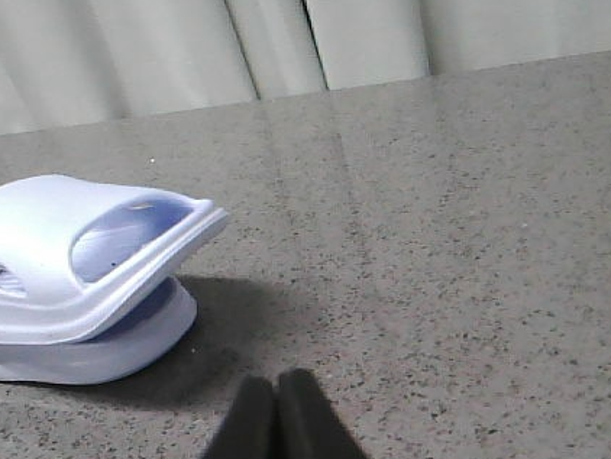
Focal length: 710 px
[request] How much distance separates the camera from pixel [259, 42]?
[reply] 66.9cm
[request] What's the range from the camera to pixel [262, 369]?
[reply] 32.8cm
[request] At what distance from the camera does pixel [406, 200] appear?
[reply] 43.6cm
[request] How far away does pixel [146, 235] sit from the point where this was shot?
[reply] 33.2cm
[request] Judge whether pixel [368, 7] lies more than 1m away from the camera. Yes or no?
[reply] no
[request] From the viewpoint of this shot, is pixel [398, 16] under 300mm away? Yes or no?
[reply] no
